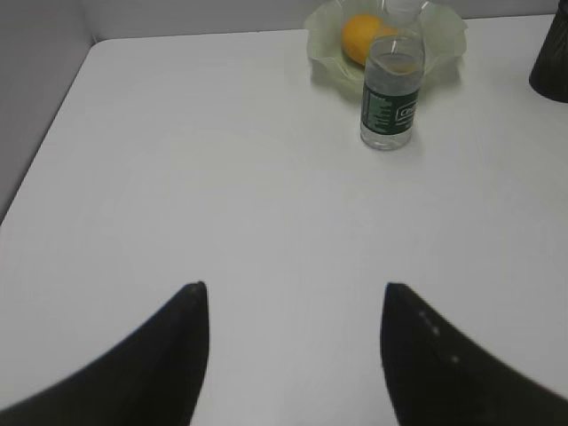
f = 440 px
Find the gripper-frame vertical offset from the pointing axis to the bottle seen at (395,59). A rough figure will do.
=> Up: 5 centimeters.
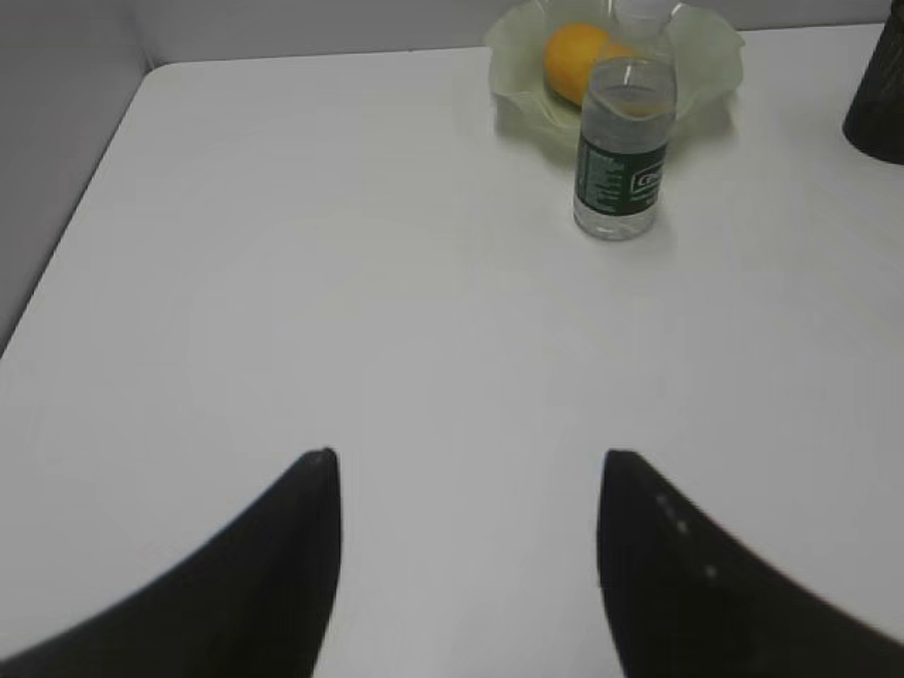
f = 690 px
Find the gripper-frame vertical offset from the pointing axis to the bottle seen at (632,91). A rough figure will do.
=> Up: 5 centimeters.
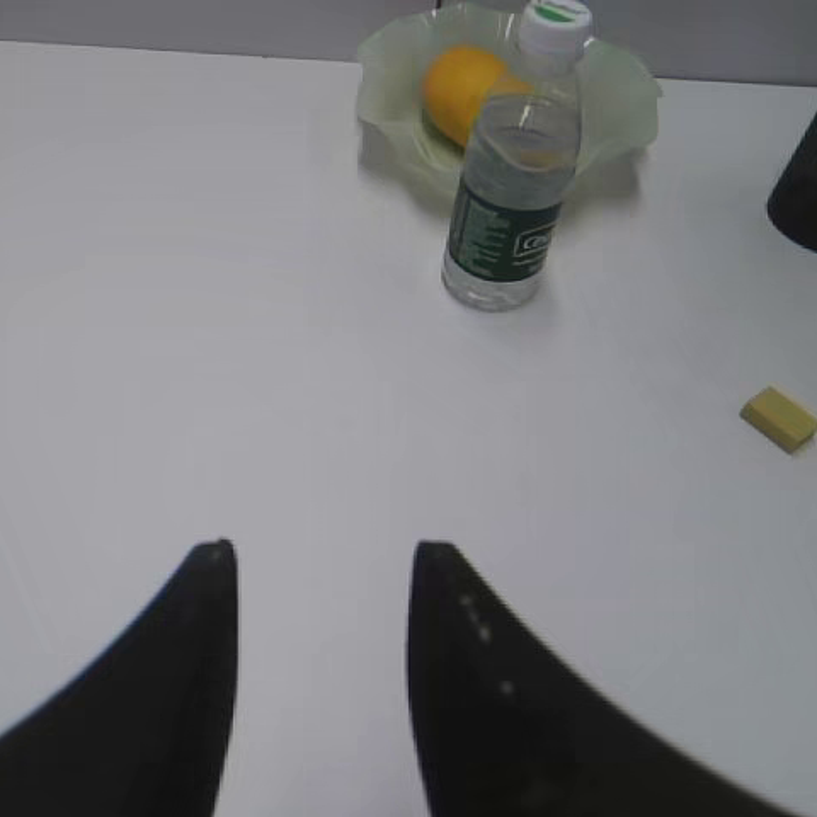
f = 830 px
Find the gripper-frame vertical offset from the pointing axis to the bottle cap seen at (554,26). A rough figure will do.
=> Up: 9 centimeters.
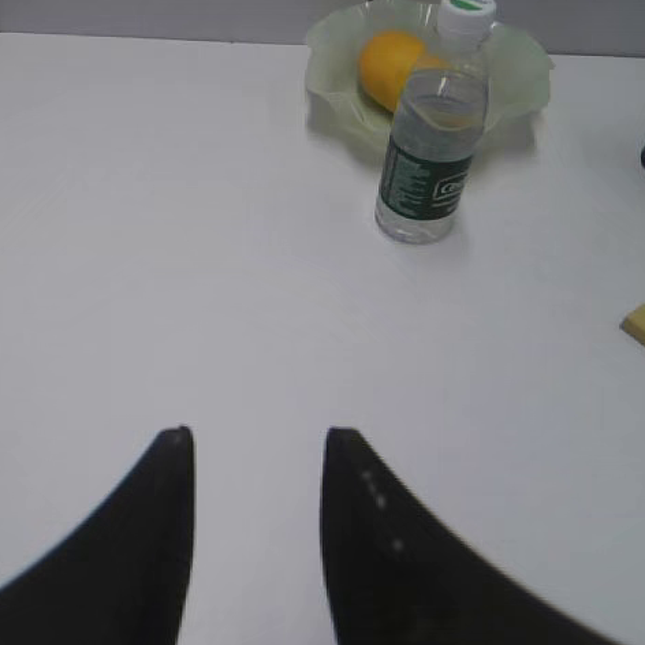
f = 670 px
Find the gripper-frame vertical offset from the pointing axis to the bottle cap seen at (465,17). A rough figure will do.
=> Up: 8 centimeters.
